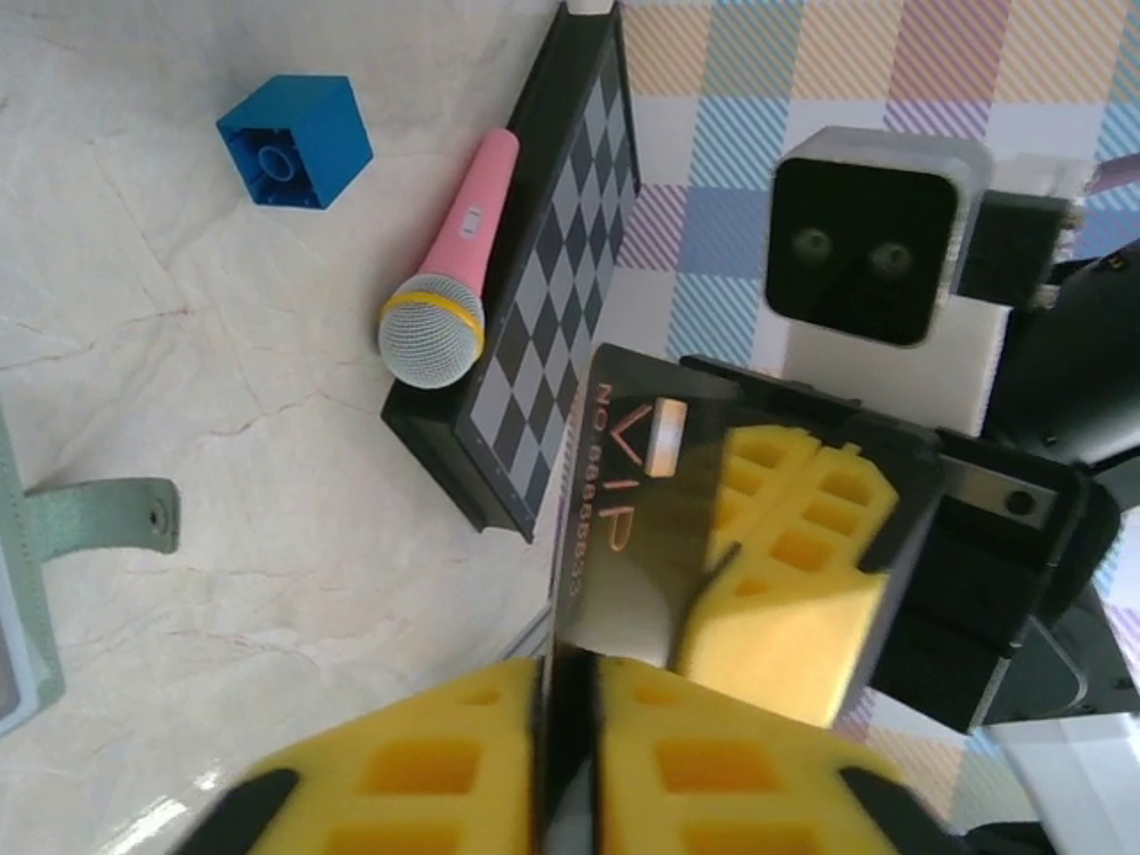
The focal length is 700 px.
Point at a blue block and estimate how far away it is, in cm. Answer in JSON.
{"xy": [296, 139], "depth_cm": 23.1}
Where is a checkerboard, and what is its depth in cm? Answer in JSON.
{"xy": [553, 285], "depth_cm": 46.9}
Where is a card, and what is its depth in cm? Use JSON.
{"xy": [638, 508], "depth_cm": 9.2}
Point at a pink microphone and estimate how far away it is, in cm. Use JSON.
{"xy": [455, 269], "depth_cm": 35.3}
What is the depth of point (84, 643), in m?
0.221
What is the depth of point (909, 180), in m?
0.143
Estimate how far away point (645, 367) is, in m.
0.086
